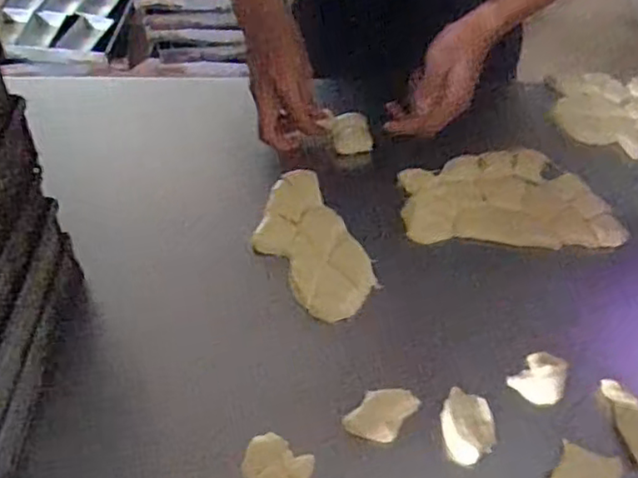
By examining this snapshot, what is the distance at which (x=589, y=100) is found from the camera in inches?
31.99

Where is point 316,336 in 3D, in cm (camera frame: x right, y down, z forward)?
(-0.3, 11.9, 79.1)

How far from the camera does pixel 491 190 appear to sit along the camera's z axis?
2.309ft

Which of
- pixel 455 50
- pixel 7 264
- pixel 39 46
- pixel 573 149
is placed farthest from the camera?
pixel 39 46

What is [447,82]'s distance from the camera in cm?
65.8

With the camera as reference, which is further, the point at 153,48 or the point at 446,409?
the point at 153,48

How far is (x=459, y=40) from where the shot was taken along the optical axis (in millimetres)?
642

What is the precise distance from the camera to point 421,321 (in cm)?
78.5

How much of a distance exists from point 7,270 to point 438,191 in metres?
0.42

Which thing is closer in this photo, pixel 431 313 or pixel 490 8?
pixel 490 8

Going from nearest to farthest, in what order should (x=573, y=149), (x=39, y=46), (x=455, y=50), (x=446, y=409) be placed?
(x=446, y=409), (x=455, y=50), (x=573, y=149), (x=39, y=46)

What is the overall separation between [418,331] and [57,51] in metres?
1.83

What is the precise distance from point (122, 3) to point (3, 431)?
216.9 centimetres

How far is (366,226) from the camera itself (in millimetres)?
797

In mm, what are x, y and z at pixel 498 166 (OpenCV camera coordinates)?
(201, -82, 726)

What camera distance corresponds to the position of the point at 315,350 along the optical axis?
788 mm

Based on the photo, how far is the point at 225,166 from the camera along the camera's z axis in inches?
31.16

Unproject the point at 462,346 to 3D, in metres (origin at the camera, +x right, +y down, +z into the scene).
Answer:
(0.171, 0.128, 0.770)

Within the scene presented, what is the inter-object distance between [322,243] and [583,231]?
0.27 meters

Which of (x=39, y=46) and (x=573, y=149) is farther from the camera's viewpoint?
(x=39, y=46)

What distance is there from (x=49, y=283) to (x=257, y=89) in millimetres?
298

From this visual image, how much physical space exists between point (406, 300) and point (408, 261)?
0.05m

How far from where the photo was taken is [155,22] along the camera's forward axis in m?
2.12
